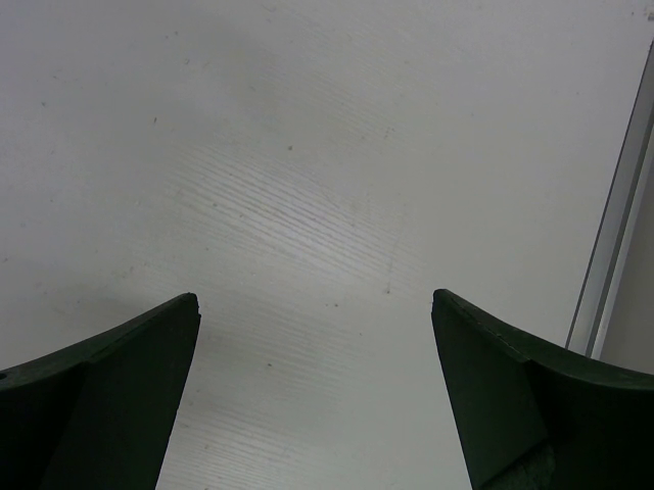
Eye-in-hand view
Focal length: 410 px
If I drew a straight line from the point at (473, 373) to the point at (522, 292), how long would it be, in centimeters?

distance from the point at (473, 373) to the point at (522, 292) is roughly 26 cm

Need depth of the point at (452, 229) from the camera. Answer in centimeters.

From the lens, the point at (452, 229) is about 32 cm away.

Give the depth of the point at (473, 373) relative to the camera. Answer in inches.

The depth of the point at (473, 373) is 4 in.

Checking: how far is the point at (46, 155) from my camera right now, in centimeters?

The point at (46, 155) appears at a camera distance of 23 cm.

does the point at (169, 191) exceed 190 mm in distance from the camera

yes

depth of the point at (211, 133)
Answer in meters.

The distance between the lens and the point at (211, 133) is 0.26 m.

